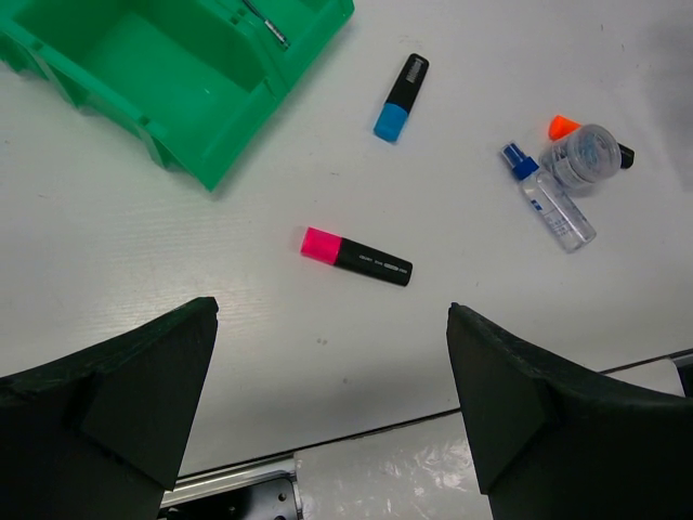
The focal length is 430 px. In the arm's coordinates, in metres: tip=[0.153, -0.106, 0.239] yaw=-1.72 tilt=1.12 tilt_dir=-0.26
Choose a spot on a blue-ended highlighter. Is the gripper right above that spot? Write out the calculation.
Blue-ended highlighter: pixel (407, 86)
Spot straight below the gripper: (280, 340)
Gap right in the image ≈ 0.116 m
Gap up in the image ≈ 0.258 m
Image right, in the arm's axes = (cos(yaw), sin(yaw)) = (cos(-1.72), sin(-1.72)) = (-0.149, -0.989)
Image up, in the arm's axes = (-sin(yaw), cos(yaw)) = (0.989, -0.149)
Move = gap right * image right + gap up * image up = 0.116 * (-0.149, -0.989) + 0.258 * (0.989, -0.149) = (0.238, -0.153) m
Target = tip + move = (0.153, -0.106) + (0.238, -0.153) = (0.391, -0.259) m
Length of the move = sqrt(0.238^2 + (-0.153)^2) = 0.283 m
Lined up (within 0.02 m)? 0.283 >= 0.02, so no
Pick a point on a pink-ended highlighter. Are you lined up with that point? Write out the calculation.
Pink-ended highlighter: pixel (328, 248)
Spot straight below the gripper: (280, 340)
Gap right in the image ≈ 0.037 m
Gap up in the image ≈ 0.081 m
Image right, in the arm's axes = (cos(yaw), sin(yaw)) = (cos(-1.72), sin(-1.72)) = (-0.149, -0.989)
Image up, in the arm's axes = (-sin(yaw), cos(yaw)) = (0.989, -0.149)
Move = gap right * image right + gap up * image up = 0.037 * (-0.149, -0.989) + 0.081 * (0.989, -0.149) = (0.075, -0.049) m
Target = tip + move = (0.153, -0.106) + (0.075, -0.049) = (0.228, -0.155) m
Length of the move = sqrt(0.075^2 + (-0.049)^2) = 0.090 m
Lined up (within 0.02 m)? 0.090 >= 0.02, so no
